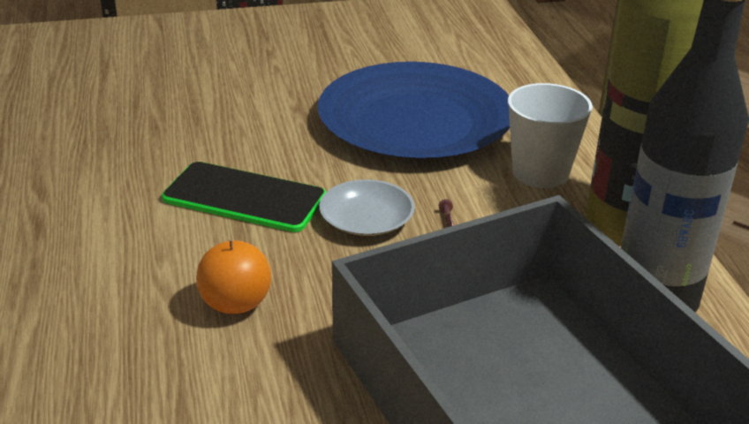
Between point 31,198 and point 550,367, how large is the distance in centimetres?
54.2

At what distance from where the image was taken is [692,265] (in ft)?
2.682

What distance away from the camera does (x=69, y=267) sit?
0.901 metres

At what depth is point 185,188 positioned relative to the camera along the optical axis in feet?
3.264

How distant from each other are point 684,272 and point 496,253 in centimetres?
15.6

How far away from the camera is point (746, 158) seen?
234.0cm

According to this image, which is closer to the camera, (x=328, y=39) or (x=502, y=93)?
(x=502, y=93)

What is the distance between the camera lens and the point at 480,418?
752 mm

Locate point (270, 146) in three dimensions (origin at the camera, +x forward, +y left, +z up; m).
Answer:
(1.081, 0.114, 0.072)

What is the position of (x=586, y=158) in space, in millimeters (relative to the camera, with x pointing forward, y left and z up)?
(1070, -229, 58)

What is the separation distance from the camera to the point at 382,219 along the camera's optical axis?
0.963 m

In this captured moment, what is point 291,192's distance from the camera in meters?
0.992

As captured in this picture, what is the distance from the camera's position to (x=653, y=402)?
2.522 feet

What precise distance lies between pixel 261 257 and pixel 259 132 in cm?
29.7

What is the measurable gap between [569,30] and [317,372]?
7.587 feet

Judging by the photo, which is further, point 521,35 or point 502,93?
point 521,35

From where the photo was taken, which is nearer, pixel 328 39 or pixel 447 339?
pixel 447 339
